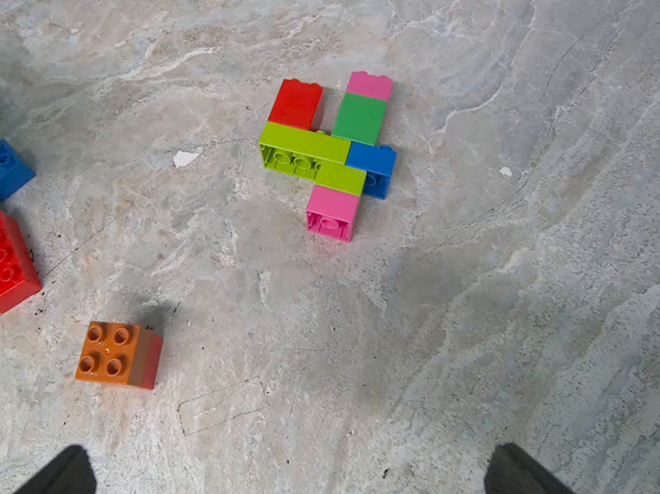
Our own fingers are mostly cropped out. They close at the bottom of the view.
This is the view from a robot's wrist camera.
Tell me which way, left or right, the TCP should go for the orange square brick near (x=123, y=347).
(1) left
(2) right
(1)
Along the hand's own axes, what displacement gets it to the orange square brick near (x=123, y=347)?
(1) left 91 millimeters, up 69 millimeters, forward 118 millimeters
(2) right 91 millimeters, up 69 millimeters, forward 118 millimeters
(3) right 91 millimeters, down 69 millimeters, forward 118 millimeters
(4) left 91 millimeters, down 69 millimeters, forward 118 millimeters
(4)
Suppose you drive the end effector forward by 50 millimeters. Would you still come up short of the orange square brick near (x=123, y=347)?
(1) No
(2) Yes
(2)
